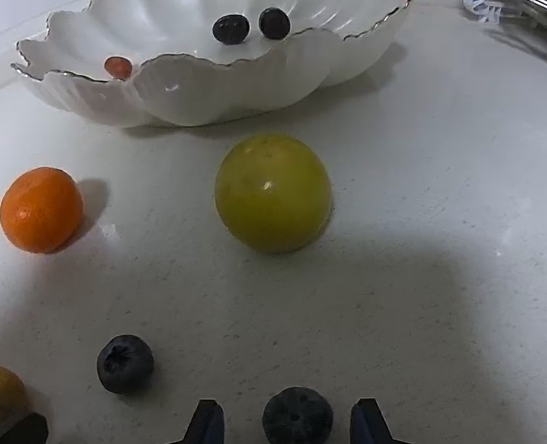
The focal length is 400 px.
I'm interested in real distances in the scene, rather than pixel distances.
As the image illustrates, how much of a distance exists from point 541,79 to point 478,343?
296 mm

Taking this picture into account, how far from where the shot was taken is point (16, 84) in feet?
1.21

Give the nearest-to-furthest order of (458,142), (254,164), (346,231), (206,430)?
(206,430)
(254,164)
(346,231)
(458,142)

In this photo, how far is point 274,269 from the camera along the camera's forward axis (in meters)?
0.17

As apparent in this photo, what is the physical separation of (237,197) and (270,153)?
21mm

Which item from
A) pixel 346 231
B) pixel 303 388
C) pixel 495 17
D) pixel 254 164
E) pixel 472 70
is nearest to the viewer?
pixel 303 388

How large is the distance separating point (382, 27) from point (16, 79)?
397 mm

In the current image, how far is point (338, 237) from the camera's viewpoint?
178 mm

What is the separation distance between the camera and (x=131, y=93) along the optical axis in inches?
7.19

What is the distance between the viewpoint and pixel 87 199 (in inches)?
8.34

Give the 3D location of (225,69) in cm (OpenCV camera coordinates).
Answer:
(-2.2, -7.0, 17.4)

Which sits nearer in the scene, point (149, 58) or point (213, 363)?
point (213, 363)

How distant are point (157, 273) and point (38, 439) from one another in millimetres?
87

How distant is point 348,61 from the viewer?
0.671ft

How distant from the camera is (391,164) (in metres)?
0.21

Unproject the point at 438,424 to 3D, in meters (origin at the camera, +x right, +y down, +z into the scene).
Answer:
(0.058, 0.068, 0.119)

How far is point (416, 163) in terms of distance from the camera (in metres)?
0.21

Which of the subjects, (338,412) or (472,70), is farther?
(472,70)

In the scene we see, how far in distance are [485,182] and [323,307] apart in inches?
4.77

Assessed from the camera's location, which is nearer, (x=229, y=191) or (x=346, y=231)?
(x=229, y=191)

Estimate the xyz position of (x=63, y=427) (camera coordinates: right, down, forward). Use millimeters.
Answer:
(-83, 75, 126)

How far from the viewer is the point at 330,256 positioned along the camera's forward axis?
6.74 inches

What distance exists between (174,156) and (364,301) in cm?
13.8
